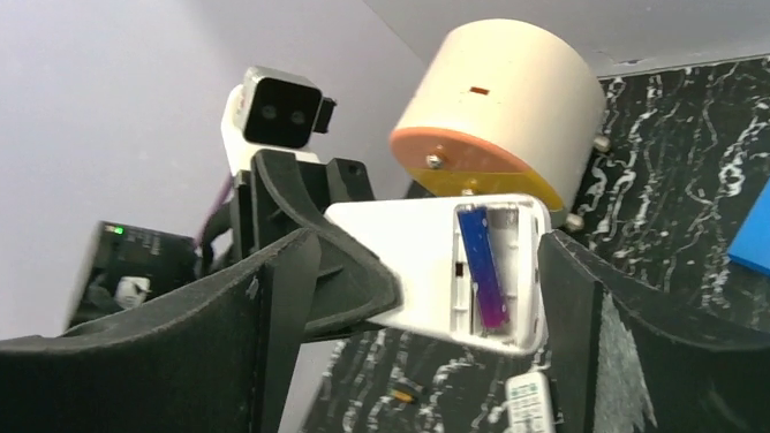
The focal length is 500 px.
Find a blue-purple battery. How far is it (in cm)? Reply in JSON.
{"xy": [473, 217], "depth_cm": 17.4}
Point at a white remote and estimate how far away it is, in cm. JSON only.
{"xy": [527, 387], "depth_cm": 57.6}
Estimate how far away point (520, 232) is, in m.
0.17
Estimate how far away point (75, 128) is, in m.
0.62
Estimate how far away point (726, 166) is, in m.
0.59
